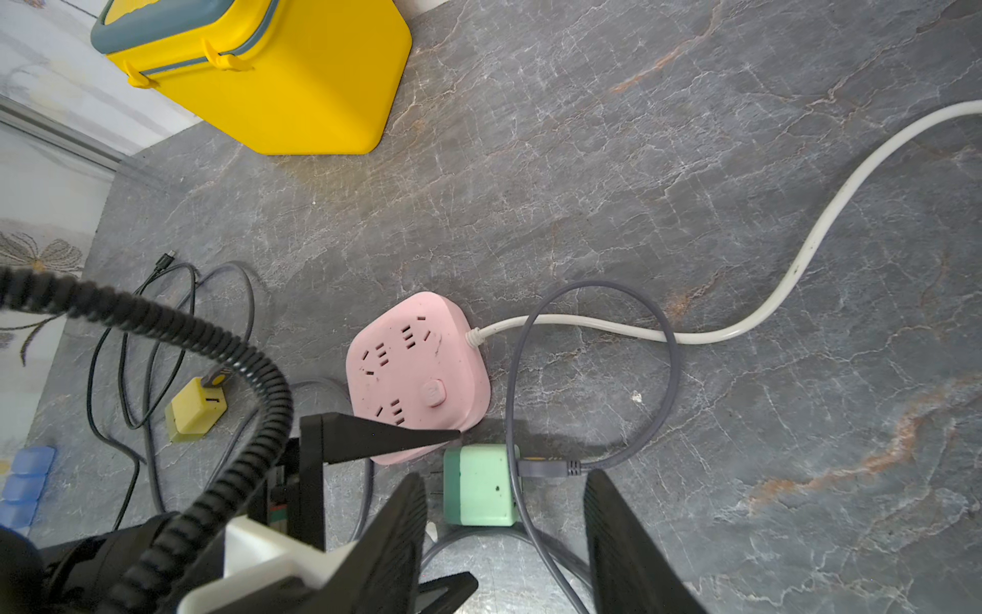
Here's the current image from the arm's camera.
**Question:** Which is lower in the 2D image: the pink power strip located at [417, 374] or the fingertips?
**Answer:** the fingertips

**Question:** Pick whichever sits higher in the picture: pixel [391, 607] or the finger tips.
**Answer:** the finger tips

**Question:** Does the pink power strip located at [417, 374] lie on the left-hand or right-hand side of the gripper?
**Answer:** left

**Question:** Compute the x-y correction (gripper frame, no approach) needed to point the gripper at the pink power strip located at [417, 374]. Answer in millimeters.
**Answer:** 57 millimeters left; 62 millimeters down

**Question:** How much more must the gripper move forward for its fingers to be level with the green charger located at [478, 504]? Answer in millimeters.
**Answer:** 70 millimeters

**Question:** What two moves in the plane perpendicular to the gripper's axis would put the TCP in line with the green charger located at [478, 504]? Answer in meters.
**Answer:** 0.013 meters left; 0.106 meters down

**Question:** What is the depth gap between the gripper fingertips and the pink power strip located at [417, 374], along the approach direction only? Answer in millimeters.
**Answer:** 128 millimeters

